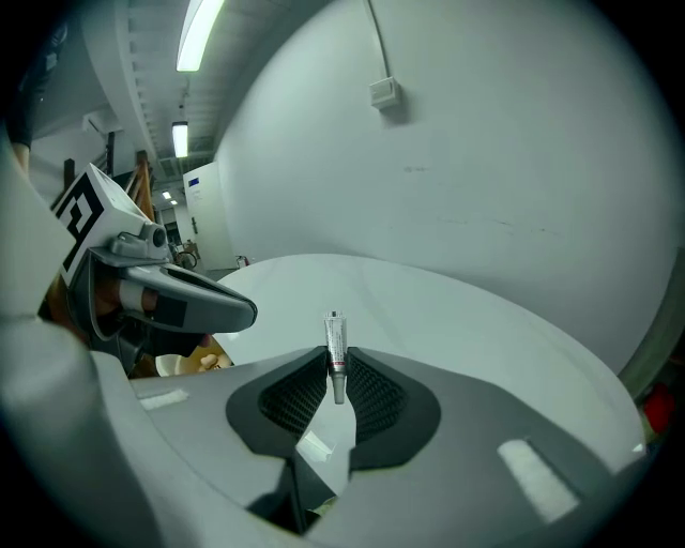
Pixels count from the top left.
### The spot at pixel (470, 304) or the tube at pixel (337, 341), which one's closer?
tube at pixel (337, 341)

### Is the camera closer to the spot at pixel (261, 307) than to the spot at pixel (289, 195)?
yes

### camera distance: the spot at pixel (445, 257) less than the spot at pixel (366, 303)?
no

### Now determine: the spot at pixel (441, 293) or the spot at pixel (216, 270), which is farther from the camera?
spot at pixel (216, 270)

### How far is the spot at pixel (445, 257) to the spot at pixel (216, 270) in cm? No need to be exact.
372

